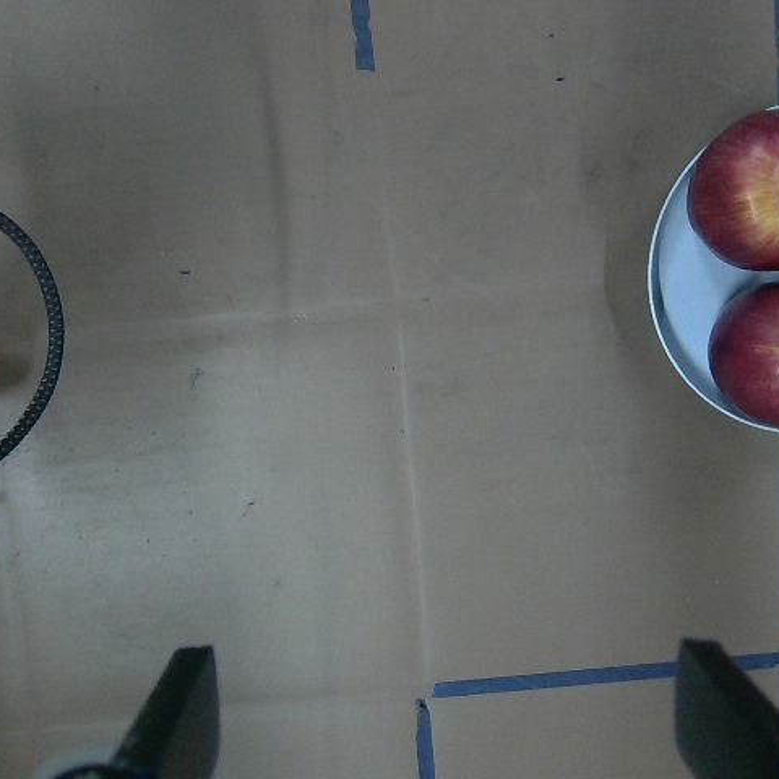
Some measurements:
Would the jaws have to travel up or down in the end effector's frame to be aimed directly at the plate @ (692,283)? up
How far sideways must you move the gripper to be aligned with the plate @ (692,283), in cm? 16.2 cm right
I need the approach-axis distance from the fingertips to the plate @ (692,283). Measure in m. 0.278 m
